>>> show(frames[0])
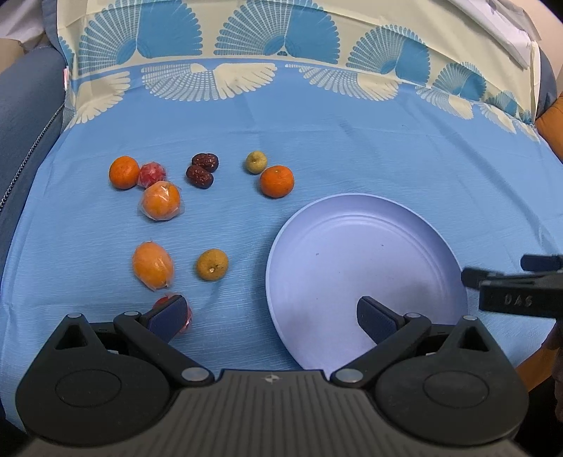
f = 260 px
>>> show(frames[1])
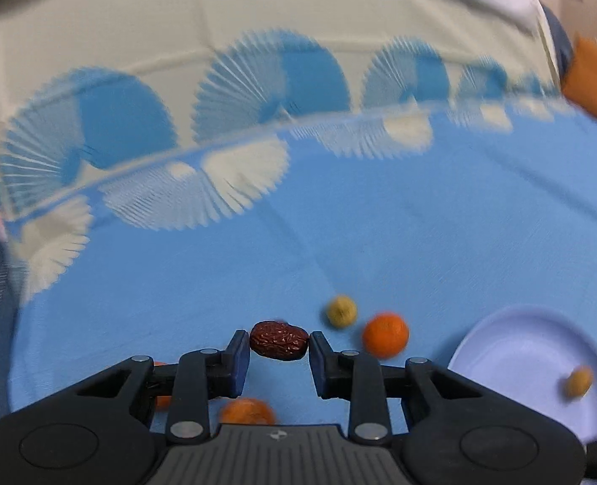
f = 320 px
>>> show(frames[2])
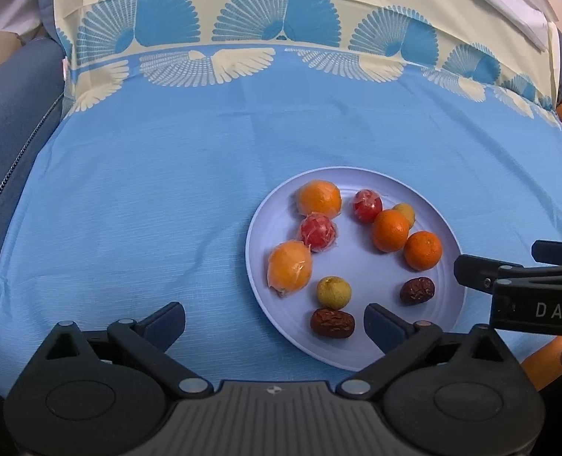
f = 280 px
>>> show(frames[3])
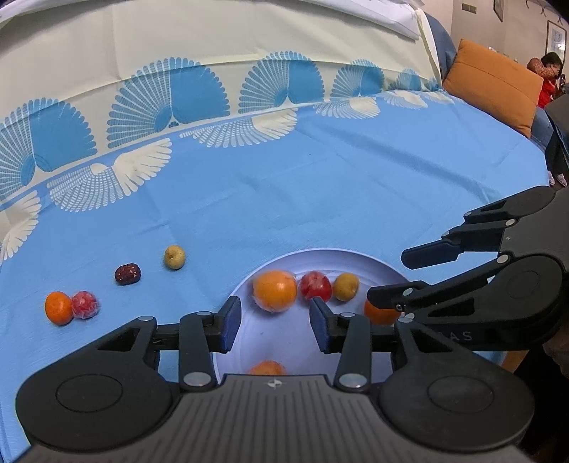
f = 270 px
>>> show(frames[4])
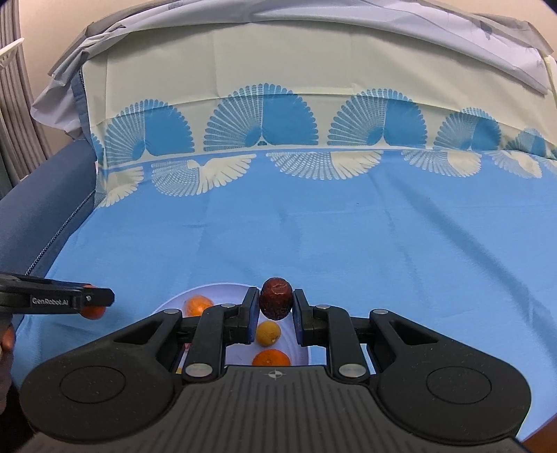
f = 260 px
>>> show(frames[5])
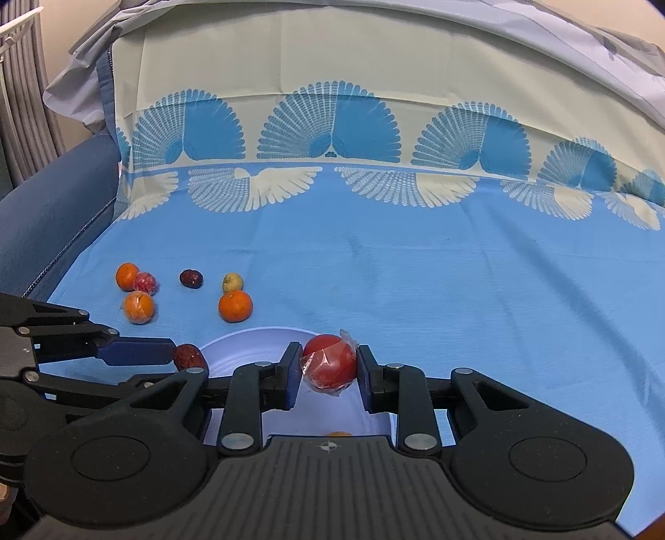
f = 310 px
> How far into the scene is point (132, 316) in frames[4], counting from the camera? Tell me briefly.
Around 305 mm.
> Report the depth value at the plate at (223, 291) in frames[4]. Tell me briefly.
302 mm, roughly.
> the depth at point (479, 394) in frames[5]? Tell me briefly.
Roughly 74 mm from the viewpoint.
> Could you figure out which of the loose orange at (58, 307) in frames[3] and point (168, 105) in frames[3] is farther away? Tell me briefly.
My answer is point (168, 105) in frames[3].
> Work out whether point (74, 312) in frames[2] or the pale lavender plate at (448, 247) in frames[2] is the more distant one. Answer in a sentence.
The farther one is the pale lavender plate at (448, 247) in frames[2].
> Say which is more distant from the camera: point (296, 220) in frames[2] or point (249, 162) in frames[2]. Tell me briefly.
That would be point (249, 162) in frames[2].
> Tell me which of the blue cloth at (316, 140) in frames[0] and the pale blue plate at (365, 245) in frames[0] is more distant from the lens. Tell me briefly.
The blue cloth, it's more distant.
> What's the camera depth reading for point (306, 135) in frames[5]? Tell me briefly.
Looks like 545 mm.
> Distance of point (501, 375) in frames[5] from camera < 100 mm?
No.
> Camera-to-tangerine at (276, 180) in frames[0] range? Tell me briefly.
About 270 mm.
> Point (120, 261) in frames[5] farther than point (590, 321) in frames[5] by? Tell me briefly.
Close to 142 mm.
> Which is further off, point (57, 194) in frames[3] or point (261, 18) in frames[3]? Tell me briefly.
Point (261, 18) in frames[3], it's more distant.
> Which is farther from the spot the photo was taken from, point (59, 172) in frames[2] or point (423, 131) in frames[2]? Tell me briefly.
Point (423, 131) in frames[2] is more distant.
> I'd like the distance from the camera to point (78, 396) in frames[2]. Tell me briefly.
Depth: 43 mm.
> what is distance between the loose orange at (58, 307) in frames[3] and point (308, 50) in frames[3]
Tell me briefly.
They're about 746 mm apart.
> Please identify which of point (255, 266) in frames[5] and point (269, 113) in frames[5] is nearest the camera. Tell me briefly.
That would be point (255, 266) in frames[5].
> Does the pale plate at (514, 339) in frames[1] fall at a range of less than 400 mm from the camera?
Yes.
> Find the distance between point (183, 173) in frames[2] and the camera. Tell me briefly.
Looks like 293 mm.
